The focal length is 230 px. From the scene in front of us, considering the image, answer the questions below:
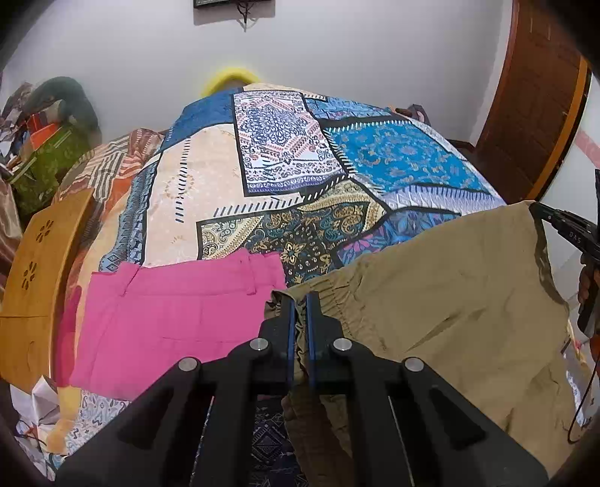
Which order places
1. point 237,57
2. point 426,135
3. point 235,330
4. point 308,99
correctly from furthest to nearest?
point 237,57 → point 308,99 → point 426,135 → point 235,330

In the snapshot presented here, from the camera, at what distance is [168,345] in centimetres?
17.1

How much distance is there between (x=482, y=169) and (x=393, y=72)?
3.849 ft

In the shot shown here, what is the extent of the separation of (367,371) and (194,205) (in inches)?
12.86

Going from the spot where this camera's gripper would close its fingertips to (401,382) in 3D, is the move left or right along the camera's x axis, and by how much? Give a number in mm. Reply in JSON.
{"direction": "right", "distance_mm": 32}

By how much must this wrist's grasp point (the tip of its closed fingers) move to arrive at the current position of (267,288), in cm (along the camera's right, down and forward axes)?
(-3.3, 1.2, 9.3)

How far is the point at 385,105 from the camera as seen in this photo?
4.325ft

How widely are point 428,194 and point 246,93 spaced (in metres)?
0.465

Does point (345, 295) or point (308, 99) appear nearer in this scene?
point (345, 295)

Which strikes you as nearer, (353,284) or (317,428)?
(317,428)

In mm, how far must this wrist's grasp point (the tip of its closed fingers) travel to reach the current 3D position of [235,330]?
98

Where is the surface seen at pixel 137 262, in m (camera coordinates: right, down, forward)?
(-0.239, 0.031, 0.275)

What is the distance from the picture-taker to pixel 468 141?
5.524ft

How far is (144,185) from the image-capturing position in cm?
35.2

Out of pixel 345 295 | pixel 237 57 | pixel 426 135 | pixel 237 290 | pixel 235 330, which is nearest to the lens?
pixel 345 295

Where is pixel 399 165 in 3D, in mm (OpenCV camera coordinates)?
(155, -121, 326)

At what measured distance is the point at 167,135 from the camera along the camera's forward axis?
47.5 cm

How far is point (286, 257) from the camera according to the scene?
271mm

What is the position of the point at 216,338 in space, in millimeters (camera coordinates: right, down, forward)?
(-76, 88, 185)

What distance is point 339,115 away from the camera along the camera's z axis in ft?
1.504

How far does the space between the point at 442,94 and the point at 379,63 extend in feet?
2.120

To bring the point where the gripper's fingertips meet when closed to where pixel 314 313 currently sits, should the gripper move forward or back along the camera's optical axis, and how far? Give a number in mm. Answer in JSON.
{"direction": "back", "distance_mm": 36}

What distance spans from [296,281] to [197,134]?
1.183ft

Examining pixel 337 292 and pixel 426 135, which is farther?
pixel 426 135

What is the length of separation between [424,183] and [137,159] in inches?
30.09

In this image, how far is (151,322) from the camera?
0.184 m

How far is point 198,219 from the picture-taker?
31.0 cm
